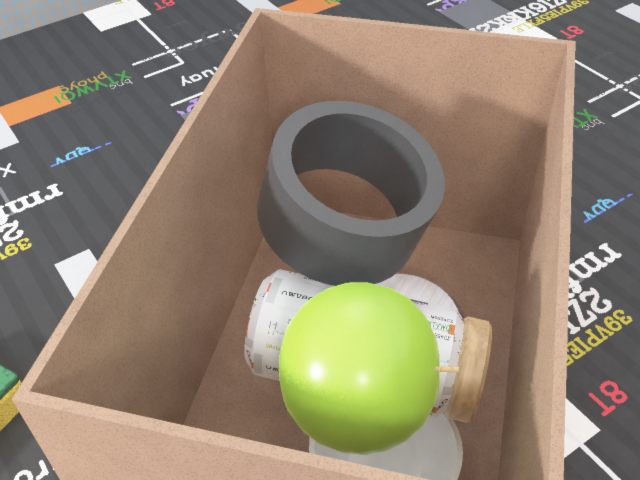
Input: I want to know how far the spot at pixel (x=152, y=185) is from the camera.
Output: Approximately 0.359 metres.
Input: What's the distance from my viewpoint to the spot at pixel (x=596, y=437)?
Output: 0.446 metres.
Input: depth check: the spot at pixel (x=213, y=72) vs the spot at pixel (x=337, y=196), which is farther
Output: The spot at pixel (x=213, y=72), I'd say.
